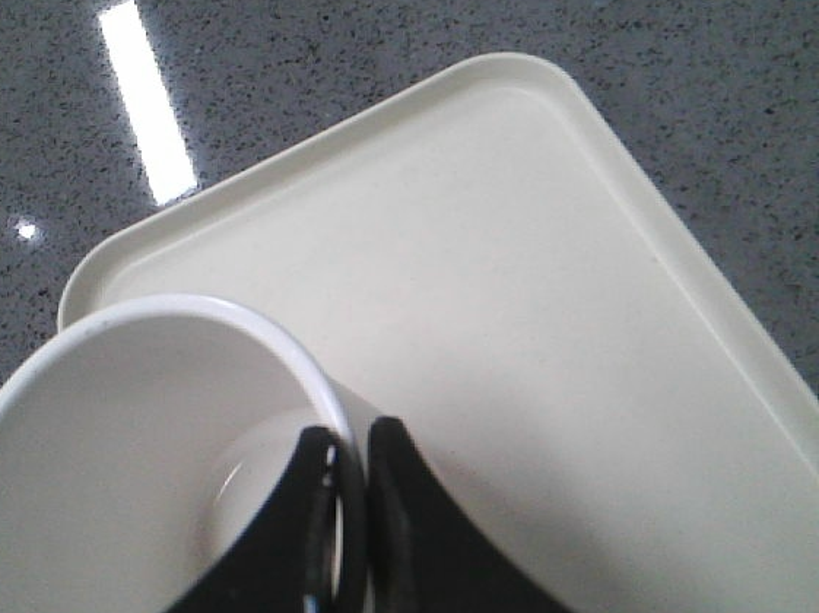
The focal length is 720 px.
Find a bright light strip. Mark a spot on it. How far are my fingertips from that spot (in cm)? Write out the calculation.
Where the fingertips would meet: at (366, 479), depth ≈ 11.7 cm
Bright light strip: at (149, 95), depth ≈ 34.2 cm
Forward = object depth − fingertip depth = 34.2 − 11.7 = 22.5 cm
Right of the fingertips ≈ -9.7 cm
Down from the fingertips ≈ -12.0 cm
Straight-line distance = √(forward² + right² + down²) = √(22.5² + (-9.7)² + (-12.0)²) = 27.3 cm
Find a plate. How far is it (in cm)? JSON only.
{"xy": [542, 315], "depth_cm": 25.0}
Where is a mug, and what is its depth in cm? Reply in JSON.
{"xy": [105, 460], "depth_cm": 16.5}
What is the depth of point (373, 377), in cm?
25.6
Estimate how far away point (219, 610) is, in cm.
6.7
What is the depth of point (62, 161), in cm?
33.8
